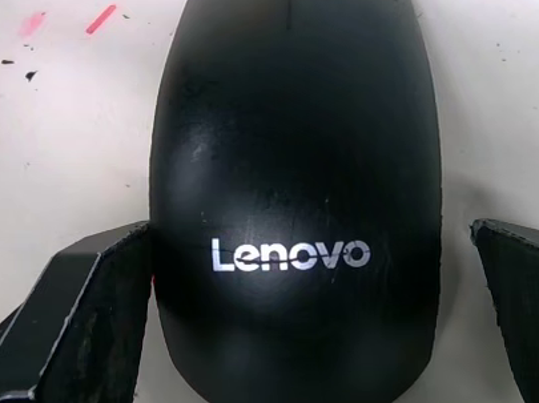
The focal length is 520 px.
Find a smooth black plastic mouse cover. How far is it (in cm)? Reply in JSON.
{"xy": [296, 198], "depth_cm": 8.7}
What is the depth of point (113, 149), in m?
0.123
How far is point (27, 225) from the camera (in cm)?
11.7
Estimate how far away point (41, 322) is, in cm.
6.2
